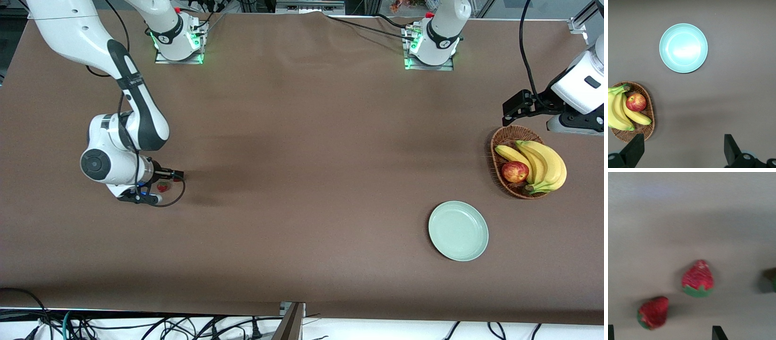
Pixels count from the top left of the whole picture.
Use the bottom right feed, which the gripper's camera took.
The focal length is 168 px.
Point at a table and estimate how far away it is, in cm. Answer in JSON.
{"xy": [622, 229], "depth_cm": 16.3}
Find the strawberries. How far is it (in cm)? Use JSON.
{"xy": [698, 278], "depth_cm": 15.8}
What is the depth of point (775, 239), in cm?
16.8
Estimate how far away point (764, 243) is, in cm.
16.9
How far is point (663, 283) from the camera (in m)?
0.18
